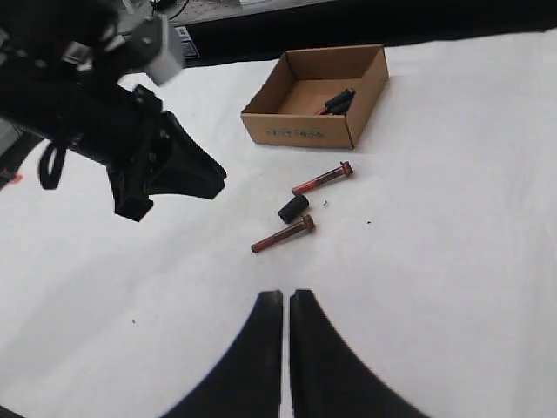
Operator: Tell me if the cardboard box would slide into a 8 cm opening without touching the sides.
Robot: No
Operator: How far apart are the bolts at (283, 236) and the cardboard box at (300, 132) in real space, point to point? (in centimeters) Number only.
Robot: 14.7
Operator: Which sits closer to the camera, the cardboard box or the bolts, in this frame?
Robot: bolts
